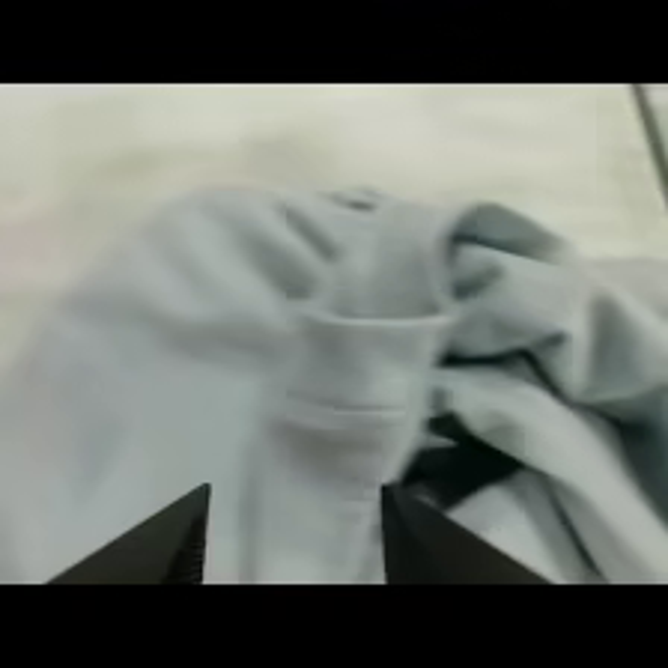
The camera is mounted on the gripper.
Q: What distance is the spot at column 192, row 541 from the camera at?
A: I'd estimate 0.170 m.
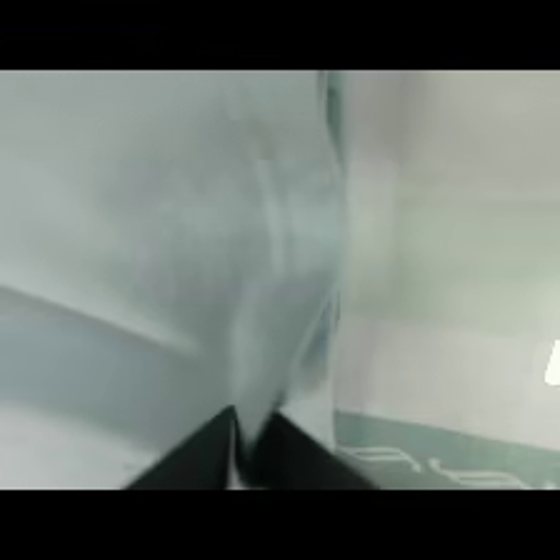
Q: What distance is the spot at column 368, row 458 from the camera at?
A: I'd estimate 0.229 m.
